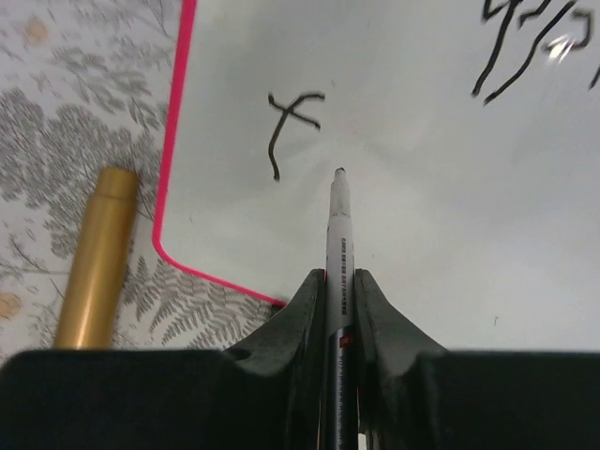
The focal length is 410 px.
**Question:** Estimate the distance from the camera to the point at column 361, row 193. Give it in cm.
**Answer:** 21.8

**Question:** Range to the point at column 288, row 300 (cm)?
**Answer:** 30.1

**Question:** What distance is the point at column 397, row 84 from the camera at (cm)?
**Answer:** 17.3

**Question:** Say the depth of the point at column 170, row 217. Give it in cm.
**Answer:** 26.2

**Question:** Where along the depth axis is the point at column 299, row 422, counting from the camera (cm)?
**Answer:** 6.2

